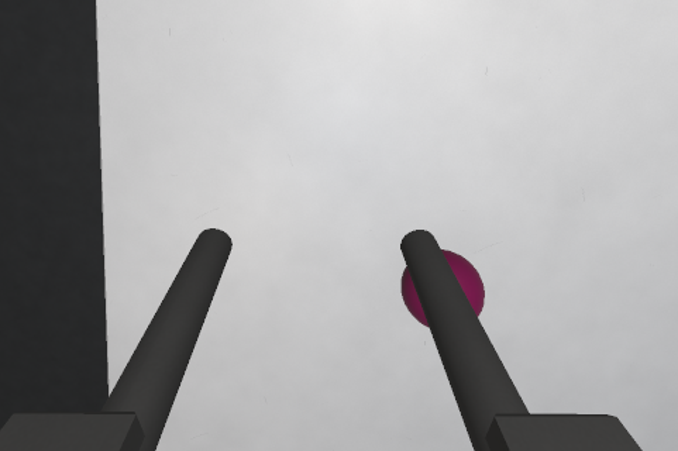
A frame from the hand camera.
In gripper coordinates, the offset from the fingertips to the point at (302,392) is 1 centimeter to the left, 15 centimeters down and 3 centimeters forward.
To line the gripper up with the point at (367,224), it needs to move 3 centimeters to the right.
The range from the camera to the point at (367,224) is 19 centimeters.
